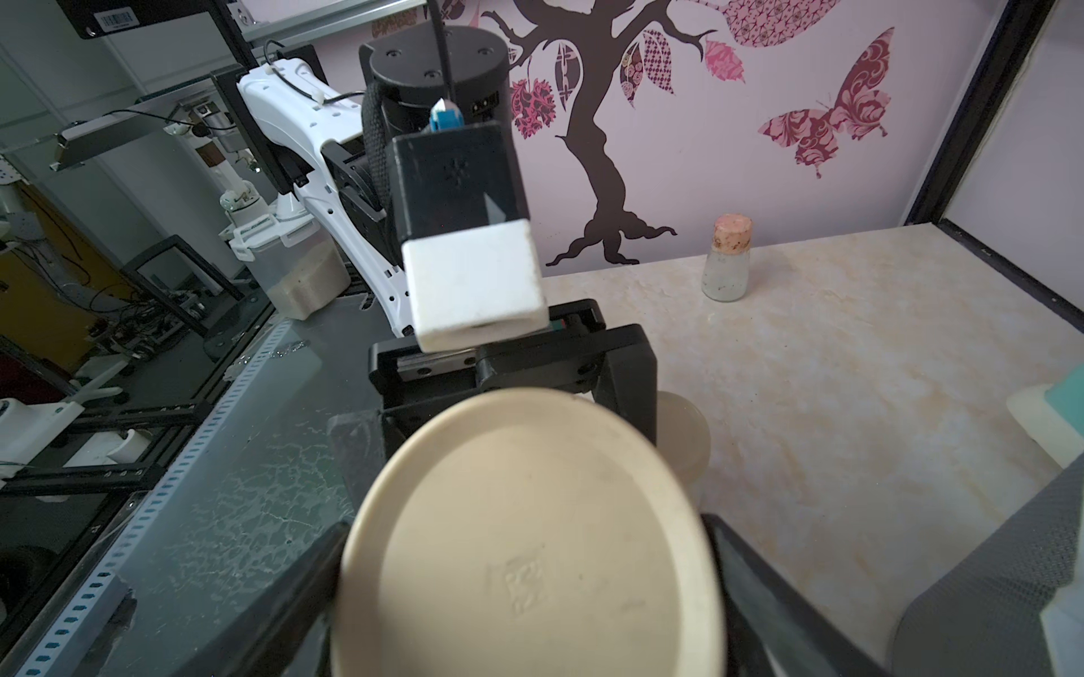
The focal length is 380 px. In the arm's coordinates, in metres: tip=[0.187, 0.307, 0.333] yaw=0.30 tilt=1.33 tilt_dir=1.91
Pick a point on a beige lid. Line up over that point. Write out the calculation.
Beige lid: at (528, 555)
Where the gripper would land: (531, 542)
Gap right in the picture ≈ 0.002 m
Gap up in the picture ≈ -0.009 m
Picture right, in the arm's axes = (cos(yaw), sin(yaw)) = (cos(0.30), sin(0.30)) = (0.955, 0.296)
Picture up, in the arm's axes = (-sin(yaw), cos(yaw)) = (-0.296, 0.955)
Move = gap right · picture right + gap up · picture up = 0.002 · (0.955, 0.296) + (-0.009) · (-0.296, 0.955) = (0.005, -0.008) m
Target = tip + move = (0.187, 0.307) + (0.005, -0.008) = (0.192, 0.299) m
Length of the move = √(0.005² + (-0.008)²) = 0.009 m
Lined up already (within 0.02 m)? 0.009 < 0.02, so yes
